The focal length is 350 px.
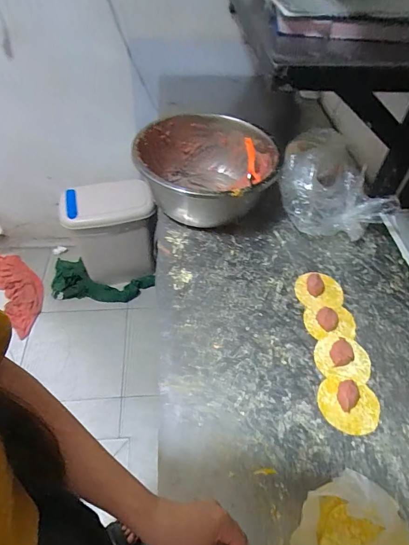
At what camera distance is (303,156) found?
2.172ft

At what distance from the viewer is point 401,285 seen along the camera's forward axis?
648 mm

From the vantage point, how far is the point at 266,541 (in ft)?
1.332

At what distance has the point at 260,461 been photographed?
459 mm

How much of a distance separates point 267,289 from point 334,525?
357 mm

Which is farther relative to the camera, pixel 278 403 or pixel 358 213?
pixel 358 213

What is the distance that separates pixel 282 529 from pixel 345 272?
42.9 cm

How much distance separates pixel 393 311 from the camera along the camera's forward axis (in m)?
0.611

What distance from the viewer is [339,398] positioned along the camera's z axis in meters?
0.498

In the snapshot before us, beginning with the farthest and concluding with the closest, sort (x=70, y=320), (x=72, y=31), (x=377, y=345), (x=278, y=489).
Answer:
(x=70, y=320) > (x=72, y=31) > (x=377, y=345) > (x=278, y=489)

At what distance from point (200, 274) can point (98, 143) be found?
38.99 inches

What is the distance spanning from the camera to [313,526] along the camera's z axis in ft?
1.217

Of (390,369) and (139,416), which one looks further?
(139,416)

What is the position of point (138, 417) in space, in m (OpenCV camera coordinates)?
(-0.239, 0.528, 1.293)

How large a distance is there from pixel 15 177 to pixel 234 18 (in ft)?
3.347

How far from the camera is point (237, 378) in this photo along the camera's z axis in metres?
0.527

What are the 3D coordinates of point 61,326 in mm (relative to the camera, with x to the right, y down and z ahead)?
(-607, 229, 1508)

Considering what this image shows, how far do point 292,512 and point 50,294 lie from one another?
1399 mm

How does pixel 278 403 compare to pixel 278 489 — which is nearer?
pixel 278 489

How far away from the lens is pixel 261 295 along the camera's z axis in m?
0.627

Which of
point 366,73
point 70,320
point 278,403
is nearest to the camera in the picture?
point 278,403

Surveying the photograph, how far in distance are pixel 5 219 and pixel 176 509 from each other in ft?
5.364

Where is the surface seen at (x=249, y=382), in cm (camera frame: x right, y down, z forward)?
(6.6, 16.3, 52.3)
